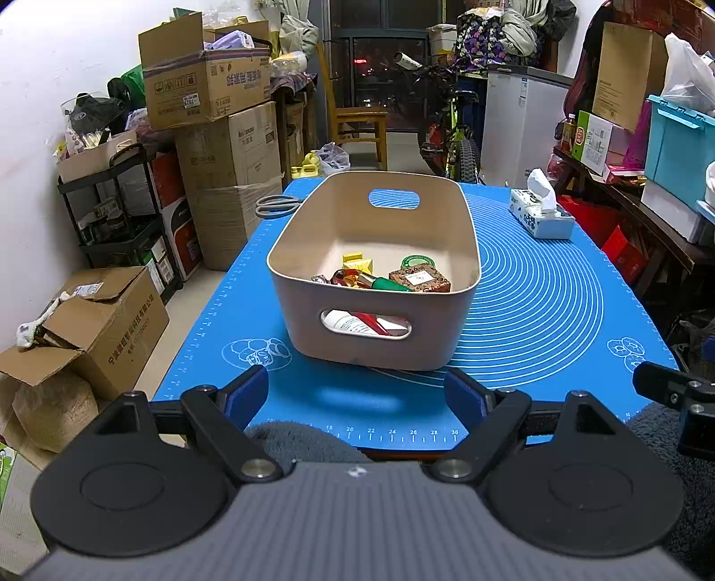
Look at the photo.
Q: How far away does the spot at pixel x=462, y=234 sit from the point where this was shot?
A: 40.4 cm
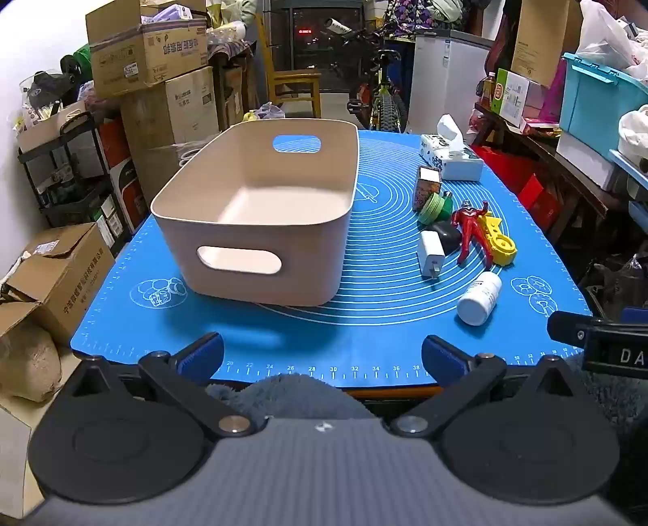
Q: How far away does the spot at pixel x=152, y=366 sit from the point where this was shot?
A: 7.8 cm
